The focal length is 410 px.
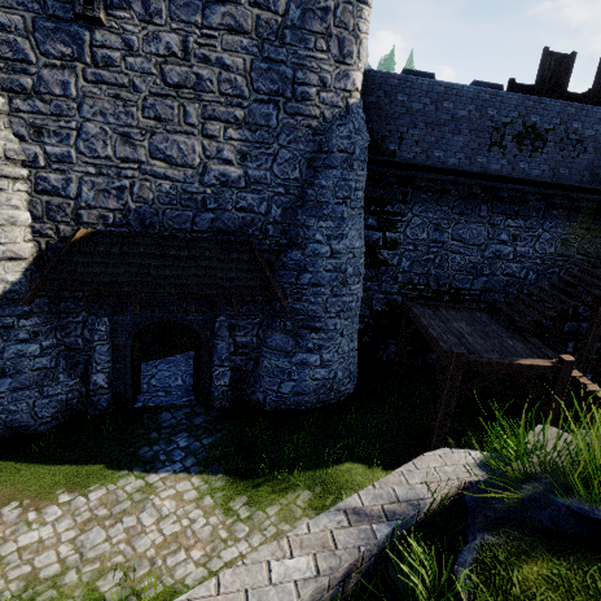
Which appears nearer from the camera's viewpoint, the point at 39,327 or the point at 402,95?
the point at 39,327

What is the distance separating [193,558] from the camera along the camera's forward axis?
8677 millimetres

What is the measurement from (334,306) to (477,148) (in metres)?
7.07

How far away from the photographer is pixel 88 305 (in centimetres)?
1042

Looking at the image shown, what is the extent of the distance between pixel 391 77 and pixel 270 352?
30.3 feet

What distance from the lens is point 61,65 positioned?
9.39 m

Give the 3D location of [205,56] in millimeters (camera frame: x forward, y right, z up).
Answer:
(9841, -2281, 5938)

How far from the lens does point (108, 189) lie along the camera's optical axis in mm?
10541

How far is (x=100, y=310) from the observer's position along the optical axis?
1156 cm

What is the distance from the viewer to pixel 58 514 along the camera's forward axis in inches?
367

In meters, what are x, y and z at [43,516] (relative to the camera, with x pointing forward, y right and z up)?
(9.25, -5.26, -4.40)

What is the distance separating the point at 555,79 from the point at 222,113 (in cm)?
1138

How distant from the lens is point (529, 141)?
12.9m

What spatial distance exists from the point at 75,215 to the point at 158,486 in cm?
685

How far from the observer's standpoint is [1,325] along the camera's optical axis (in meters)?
10.7

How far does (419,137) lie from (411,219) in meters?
2.77

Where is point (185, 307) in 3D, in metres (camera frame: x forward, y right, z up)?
(12.15, -3.23, -0.15)

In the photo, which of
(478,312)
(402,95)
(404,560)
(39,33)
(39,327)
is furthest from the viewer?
(478,312)

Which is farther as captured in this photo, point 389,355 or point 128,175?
point 389,355

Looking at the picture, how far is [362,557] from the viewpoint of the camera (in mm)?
3537

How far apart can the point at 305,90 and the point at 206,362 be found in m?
8.24

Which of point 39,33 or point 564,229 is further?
point 564,229

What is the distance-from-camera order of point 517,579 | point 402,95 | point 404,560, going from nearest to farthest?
point 517,579, point 404,560, point 402,95
